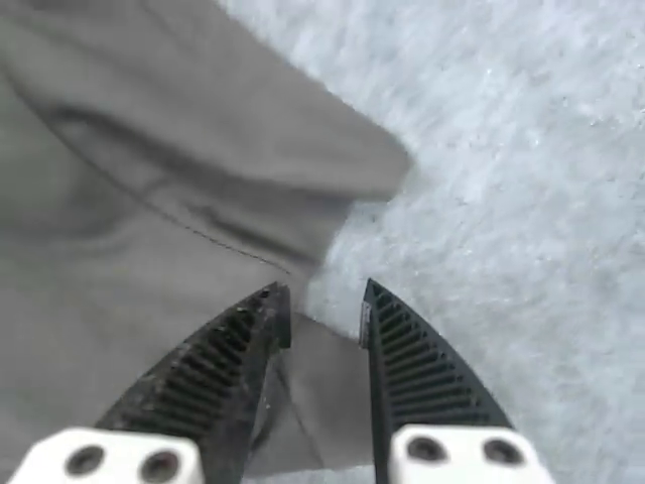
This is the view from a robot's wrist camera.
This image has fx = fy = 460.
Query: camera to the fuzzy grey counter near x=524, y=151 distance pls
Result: about 158 millimeters
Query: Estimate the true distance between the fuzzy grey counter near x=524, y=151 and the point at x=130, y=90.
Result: about 132 millimeters
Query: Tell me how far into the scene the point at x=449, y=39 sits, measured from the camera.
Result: about 149 millimeters
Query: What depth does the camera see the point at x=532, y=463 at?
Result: about 72 millimeters
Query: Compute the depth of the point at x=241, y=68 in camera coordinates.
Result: about 149 millimeters
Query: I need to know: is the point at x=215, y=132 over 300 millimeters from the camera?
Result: no
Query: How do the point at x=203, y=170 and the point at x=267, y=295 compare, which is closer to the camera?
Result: the point at x=267, y=295
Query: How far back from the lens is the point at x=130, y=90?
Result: about 145 millimeters
